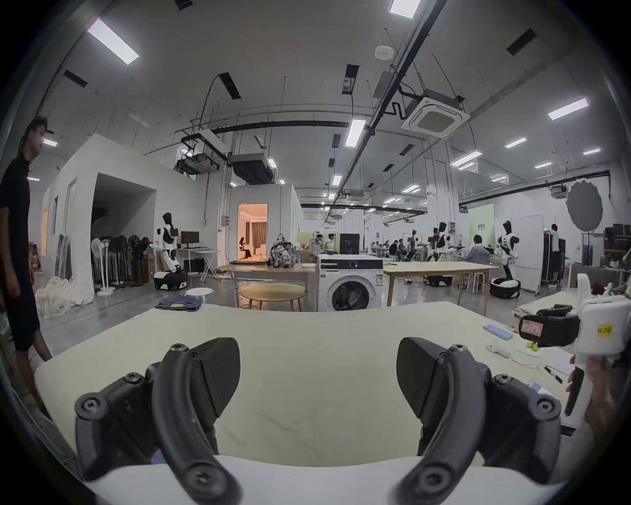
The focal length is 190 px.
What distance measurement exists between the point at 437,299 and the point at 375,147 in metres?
6.977

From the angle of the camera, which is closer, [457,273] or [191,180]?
[457,273]

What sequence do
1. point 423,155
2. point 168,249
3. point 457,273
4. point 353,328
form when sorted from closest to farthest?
point 353,328
point 457,273
point 168,249
point 423,155

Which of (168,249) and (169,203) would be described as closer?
(168,249)

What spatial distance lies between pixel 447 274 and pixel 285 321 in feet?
5.610

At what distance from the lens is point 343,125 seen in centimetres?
365.8

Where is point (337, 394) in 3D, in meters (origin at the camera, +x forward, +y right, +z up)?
(0.433, 0.060, -0.403)

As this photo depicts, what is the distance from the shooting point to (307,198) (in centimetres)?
908.5

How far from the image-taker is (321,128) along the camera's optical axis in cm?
605.9

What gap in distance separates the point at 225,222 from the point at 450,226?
8.171 metres

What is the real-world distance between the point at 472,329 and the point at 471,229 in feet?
17.252

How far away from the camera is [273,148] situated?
24.185 feet

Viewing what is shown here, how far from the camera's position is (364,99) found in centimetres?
426.7

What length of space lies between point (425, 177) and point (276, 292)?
318.07 inches

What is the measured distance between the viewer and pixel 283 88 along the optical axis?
3882 mm

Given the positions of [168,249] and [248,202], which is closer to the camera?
[168,249]

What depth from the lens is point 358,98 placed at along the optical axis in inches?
167.78

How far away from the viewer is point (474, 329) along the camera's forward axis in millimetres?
686

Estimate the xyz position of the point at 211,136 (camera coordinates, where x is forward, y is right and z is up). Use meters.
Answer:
(3.328, -2.407, 2.685)

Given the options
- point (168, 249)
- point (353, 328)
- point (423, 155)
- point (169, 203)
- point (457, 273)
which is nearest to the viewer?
point (353, 328)

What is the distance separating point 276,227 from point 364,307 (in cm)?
541.6

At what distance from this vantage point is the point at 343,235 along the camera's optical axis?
8.292 metres

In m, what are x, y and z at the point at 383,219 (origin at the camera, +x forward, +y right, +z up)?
(8.464, 3.227, 1.615)
